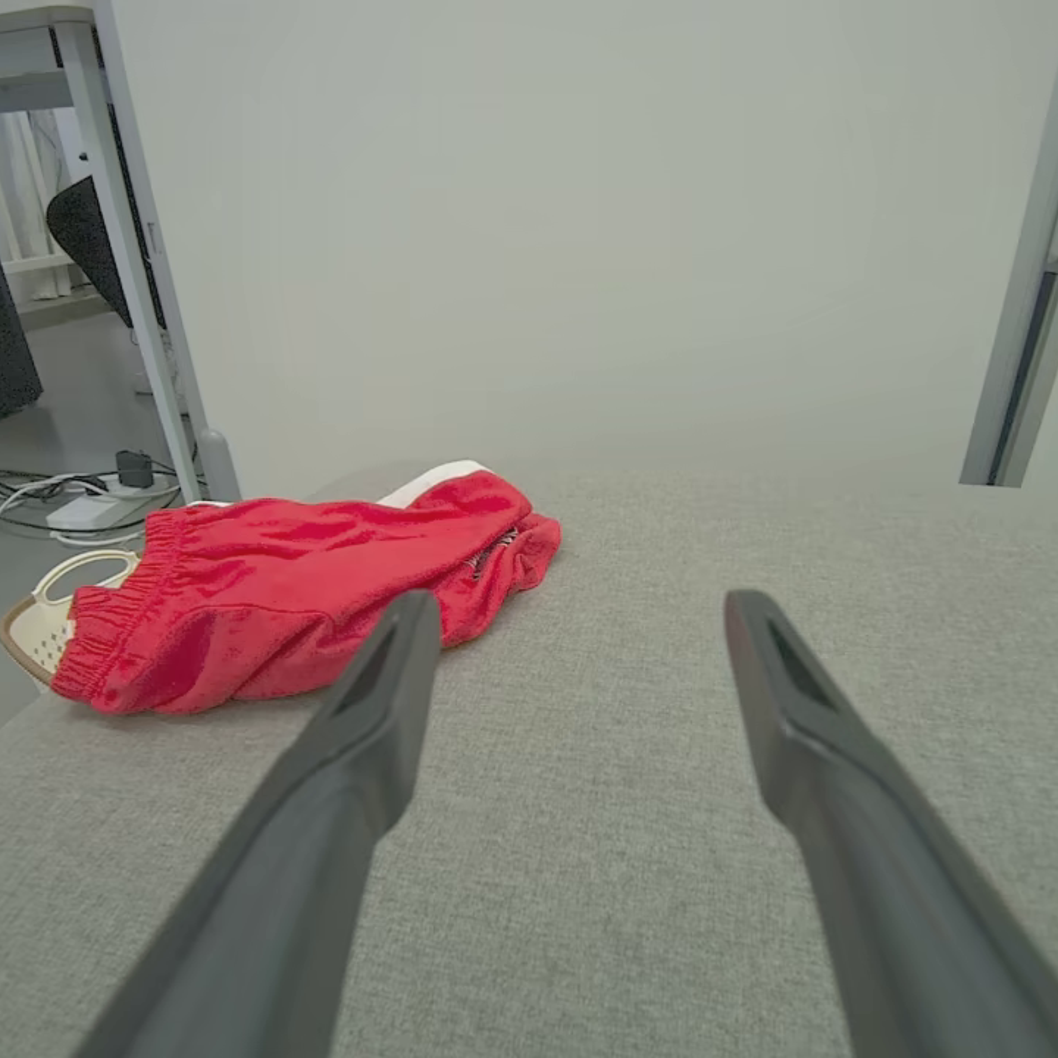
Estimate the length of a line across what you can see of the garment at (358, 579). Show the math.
True size ≈ 21.9 cm
Edge pixels: (72, 631), (560, 543)
Size in the image = √((560 - 72)² + (631 - 543)²) = 496 px
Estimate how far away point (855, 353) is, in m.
0.77
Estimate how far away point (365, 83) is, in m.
0.74
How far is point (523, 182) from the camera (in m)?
0.75
